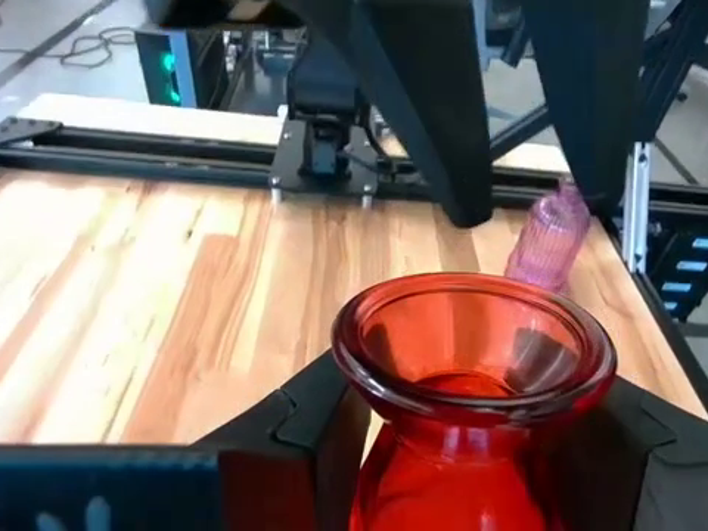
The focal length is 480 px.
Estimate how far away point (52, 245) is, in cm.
46.5
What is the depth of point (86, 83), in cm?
248.9
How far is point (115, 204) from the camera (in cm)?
52.2
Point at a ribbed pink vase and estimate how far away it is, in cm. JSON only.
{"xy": [556, 227], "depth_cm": 45.7}
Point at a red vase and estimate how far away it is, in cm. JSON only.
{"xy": [477, 360], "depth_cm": 9.4}
